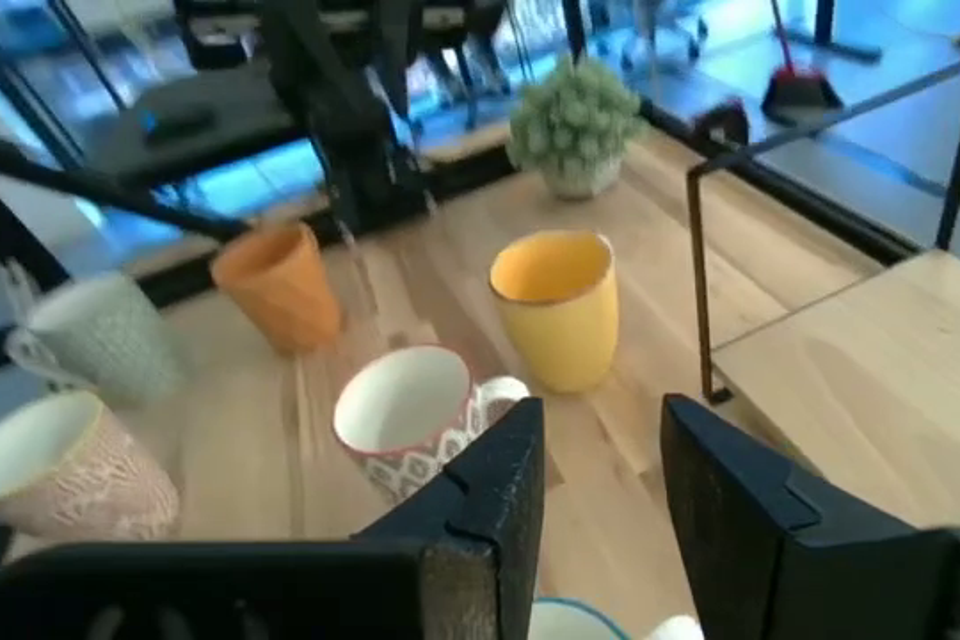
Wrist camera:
Query: left or right to line up w/ the black frame post at column 735, row 159?
Result: Right.
Query: What's the distance to the black frame post at column 735, row 159 from the camera position?
Result: 0.304 meters.
Query: Along the approach direction, how far must the gripper still advance to reach the yellow-lined mug?
Result: 0.325 meters.
Query: Estimate the left/right move needed to align the gripper with the yellow-lined mug.
Result: 0.009 meters to the left.
Query: Find the gripper-frame vertical offset from the pointing axis to the black frame post at column 735, row 159.
Result: 0.029 meters up.
